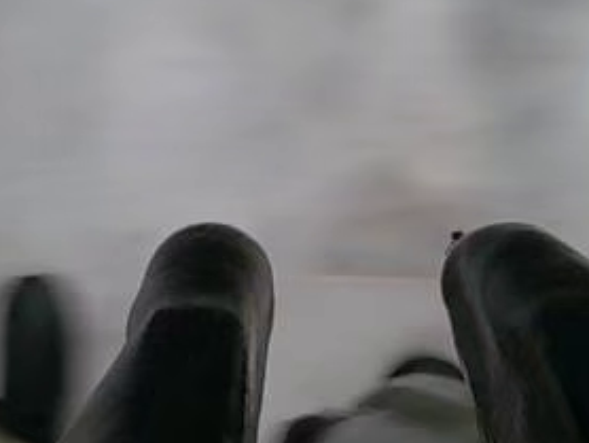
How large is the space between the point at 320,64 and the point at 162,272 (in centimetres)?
56.4

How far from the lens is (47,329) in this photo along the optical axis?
662 mm

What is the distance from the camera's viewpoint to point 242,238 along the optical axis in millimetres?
105

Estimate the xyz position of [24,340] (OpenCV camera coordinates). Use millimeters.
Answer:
(-218, 95, 670)

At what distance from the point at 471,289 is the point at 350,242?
0.51 metres

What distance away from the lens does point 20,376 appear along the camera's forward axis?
66.7 cm

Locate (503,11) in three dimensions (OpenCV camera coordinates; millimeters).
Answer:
(146, -149, 613)

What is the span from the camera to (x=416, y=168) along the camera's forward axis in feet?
1.98

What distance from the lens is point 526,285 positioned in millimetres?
85

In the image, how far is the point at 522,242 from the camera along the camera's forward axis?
0.312ft

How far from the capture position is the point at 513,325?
0.08 metres

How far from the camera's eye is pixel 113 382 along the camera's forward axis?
0.229ft

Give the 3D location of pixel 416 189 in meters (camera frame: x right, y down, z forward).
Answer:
(0.082, -0.023, 0.602)

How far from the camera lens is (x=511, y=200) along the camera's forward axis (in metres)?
0.59
